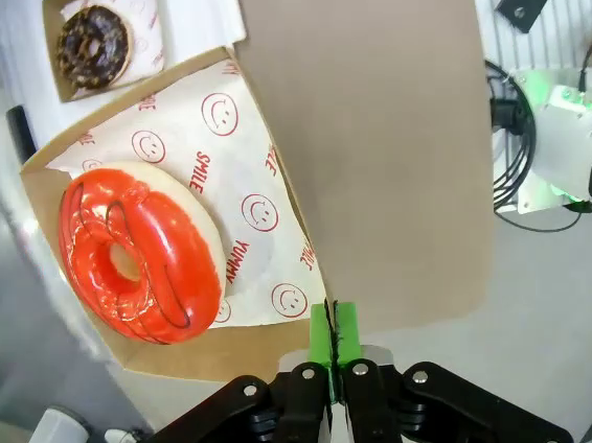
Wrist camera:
Looking at this photo, would you say the spot at (412, 286) is nearer to the camera than the red donut @ (139, 253)?

No.

Looking at this photo, would you say the spot at (162, 37) is nearer to the camera than the spot at (54, 224)?

No.

Looking at this photo, would you say the spot at (166, 325) is nearer to the camera than the spot at (389, 297)?

Yes.

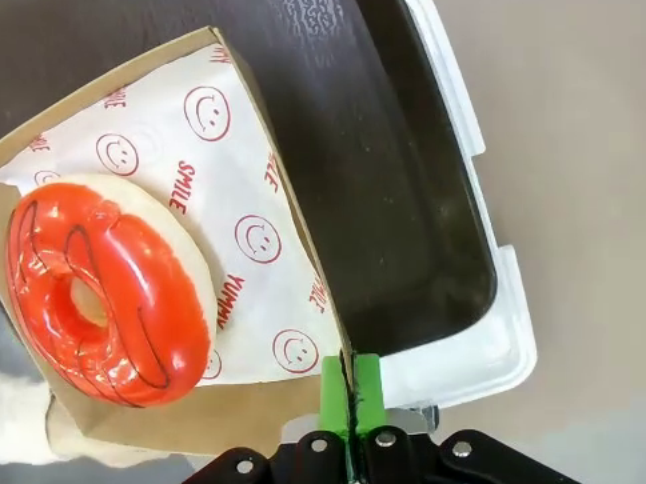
Looking at this photo, would you say the spot at (268, 367) is nearer to the camera than the red glazed donut @ (110, 292)?

No.

Looking at this photo, would you say the spot at (375, 446) is nearer to the camera than the spot at (598, 310)?

Yes.

Looking at this photo, would you say the spot at (466, 20) is nearer to the camera than the spot at (386, 366)?

Yes.

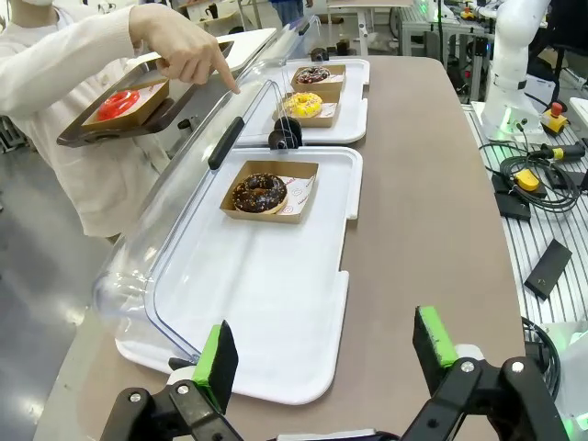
Looking at this photo, would you say the chocolate donut @ (259, 192) is nearer to the camera than the yellow controller @ (528, 179)?

Yes.

Looking at this photo, would you say the spot at (554, 352) is nearer to the camera than the spot at (69, 70)?

No.

Looking at this photo, would you say the spot at (36, 344) is nearer to the camera than the spot at (555, 315)?

No.

